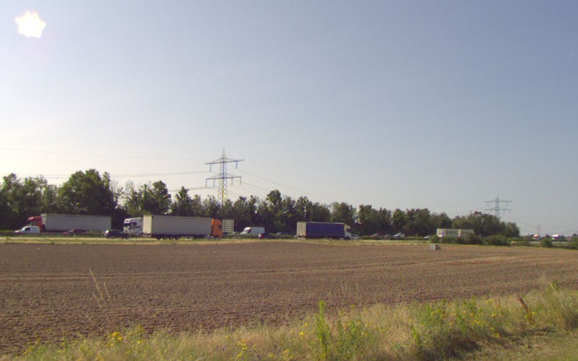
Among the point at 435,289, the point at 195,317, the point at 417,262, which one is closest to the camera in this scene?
the point at 195,317

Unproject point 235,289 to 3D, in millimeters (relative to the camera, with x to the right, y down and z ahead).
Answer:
(-2087, 4025, 21989)

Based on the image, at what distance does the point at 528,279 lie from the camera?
3319 centimetres

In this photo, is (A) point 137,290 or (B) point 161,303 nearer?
(B) point 161,303

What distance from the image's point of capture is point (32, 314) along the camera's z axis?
39.4 feet

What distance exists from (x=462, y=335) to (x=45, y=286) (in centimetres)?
1556

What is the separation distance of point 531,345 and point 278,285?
16.3 metres

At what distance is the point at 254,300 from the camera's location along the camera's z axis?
17228 mm

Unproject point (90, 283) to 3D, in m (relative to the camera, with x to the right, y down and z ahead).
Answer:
(-7.81, 3.89, 21.77)

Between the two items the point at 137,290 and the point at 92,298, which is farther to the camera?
the point at 137,290

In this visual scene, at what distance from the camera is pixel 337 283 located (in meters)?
26.8

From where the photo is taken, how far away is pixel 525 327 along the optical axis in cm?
1028

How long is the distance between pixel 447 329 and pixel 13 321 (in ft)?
27.0

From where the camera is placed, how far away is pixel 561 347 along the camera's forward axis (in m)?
8.82

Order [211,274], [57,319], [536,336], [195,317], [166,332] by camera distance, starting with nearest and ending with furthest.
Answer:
[536,336], [166,332], [57,319], [195,317], [211,274]

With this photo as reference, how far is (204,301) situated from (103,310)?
153 inches

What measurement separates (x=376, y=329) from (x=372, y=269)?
3046 cm

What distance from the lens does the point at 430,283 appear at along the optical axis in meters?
28.8

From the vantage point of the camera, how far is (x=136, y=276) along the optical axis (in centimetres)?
2707

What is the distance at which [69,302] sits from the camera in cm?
1487

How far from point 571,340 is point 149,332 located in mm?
7133

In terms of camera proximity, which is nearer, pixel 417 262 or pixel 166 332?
pixel 166 332

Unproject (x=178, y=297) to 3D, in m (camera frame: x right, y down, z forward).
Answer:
(-3.49, 3.54, 17.75)
